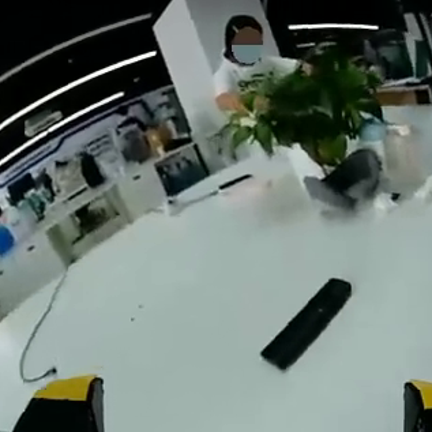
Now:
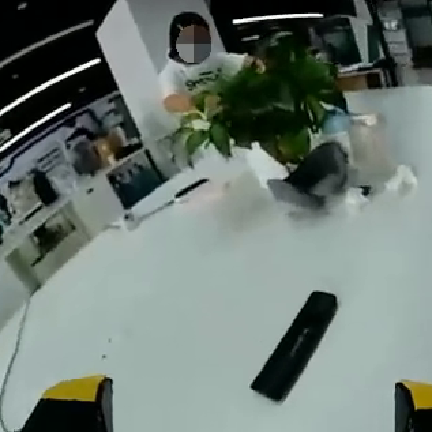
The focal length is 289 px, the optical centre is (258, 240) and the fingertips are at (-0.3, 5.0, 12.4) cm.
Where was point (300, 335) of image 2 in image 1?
[313, 314]
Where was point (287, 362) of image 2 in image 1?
[298, 336]
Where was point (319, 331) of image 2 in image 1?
[331, 312]
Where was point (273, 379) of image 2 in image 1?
[282, 350]
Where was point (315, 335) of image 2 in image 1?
[327, 315]
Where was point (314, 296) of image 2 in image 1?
[330, 282]
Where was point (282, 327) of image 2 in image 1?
[299, 307]
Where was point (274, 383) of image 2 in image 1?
[283, 353]
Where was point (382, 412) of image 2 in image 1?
[387, 398]
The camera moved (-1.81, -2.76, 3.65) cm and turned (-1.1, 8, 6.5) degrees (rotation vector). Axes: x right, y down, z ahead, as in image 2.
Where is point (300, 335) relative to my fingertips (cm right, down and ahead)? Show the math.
In image 1: (313, 314)
Lens distortion: small
Corrected for the turn = (313, 314) rotated by (1.1, -8, -6.5) degrees = (279, 303)
Parallax in y = 303 - 335 = -32 px
Pixels from centre = 303 - 240 = 63 px
Depth = (focal length * move down - pixels from centre * move ahead) / parallax = (289 * (-2.76) - 63 * 3.65) / (-32) = (-797.64 - 229.95) / (-32) = -1027.59 / (-32) = 32.1 cm
Right of the camera ≈ 4.9 cm
Down from the camera ≈ 11.2 cm
From the fingertips = (right, down, depth) - fingertips = (4.9, 11.2, 32.1) - (-0.3, 5.0, 12.4) = (5.2, 6.2, 19.7) cm
Would the fingertips close on that exact spot? no
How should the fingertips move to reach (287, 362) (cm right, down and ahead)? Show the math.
In image 1: (298, 336)
Lens distortion: too large to triangulate
Depth ≈ 29.2 cm
Right of the camera ≈ 3.2 cm
Down from the camera ≈ 13.2 cm
From the fingertips = (right, down, depth) - fingertips = (3.2, 13.2, 29.2) - (-0.3, 5.0, 12.4) = (3.5, 8.2, 16.8) cm
Would the fingertips close on that exact spot? no
